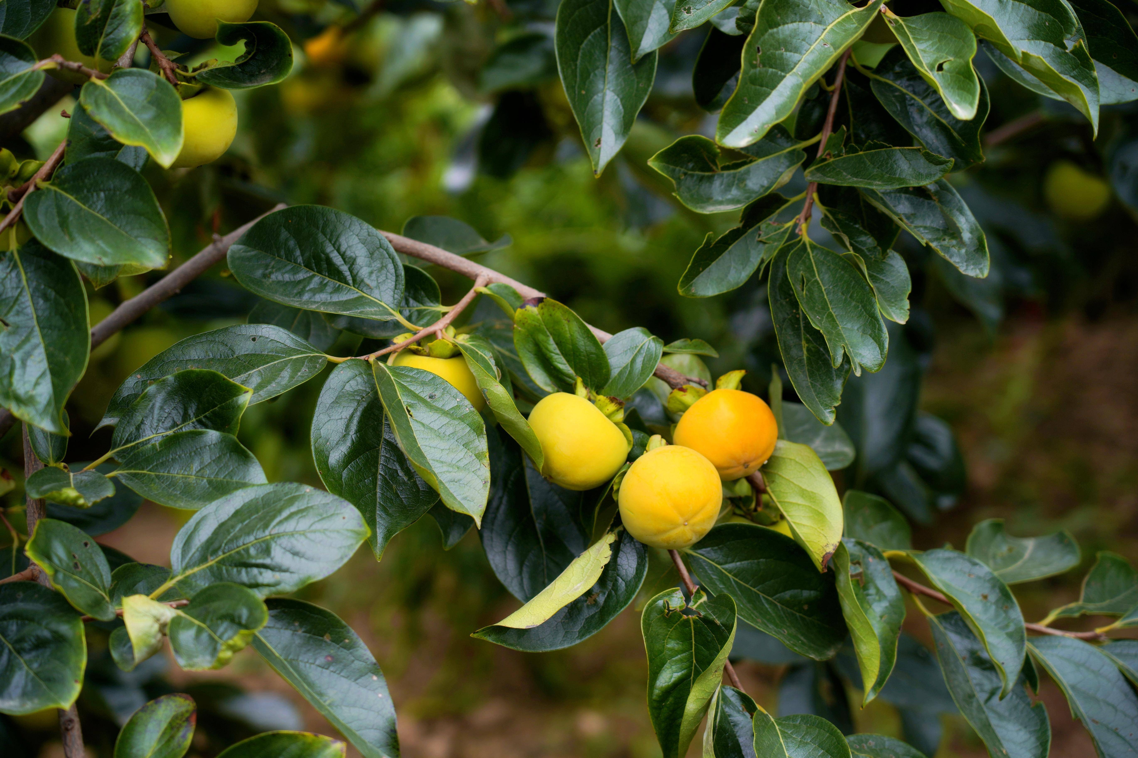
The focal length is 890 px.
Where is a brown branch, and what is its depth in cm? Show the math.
Location: (1025, 625)
Opposite edges: (893, 577), (1105, 639)
Apparent size = √((1105 - 893)² + (639 - 577)²) = 221 px
Physical size ≈ 14.8 cm
Depth = focal length · physical size / apparent size = 890 · 14.8 / 221 = 59.6 cm
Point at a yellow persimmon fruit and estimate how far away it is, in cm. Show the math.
Location: (730, 431)
Opposite edges: (679, 417), (774, 443)
Apparent size = √((774 - 679)² + (443 - 417)²) = 98 px
Physical size ≈ 5.4 cm
Depth = focal length · physical size / apparent size = 890 · 5.4 / 98 = 49.0 cm
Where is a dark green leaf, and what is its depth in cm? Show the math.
Location: (231, 360)
Opposite edges: (115, 392), (322, 354)
Apparent size = √((322 - 115)² + (392 - 354)²) = 210 px
Physical size ≈ 11.6 cm
Depth = focal length · physical size / apparent size = 890 · 11.6 / 210 = 49.2 cm
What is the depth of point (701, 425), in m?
0.493
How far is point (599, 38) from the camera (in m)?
0.547
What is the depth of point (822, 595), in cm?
52.5
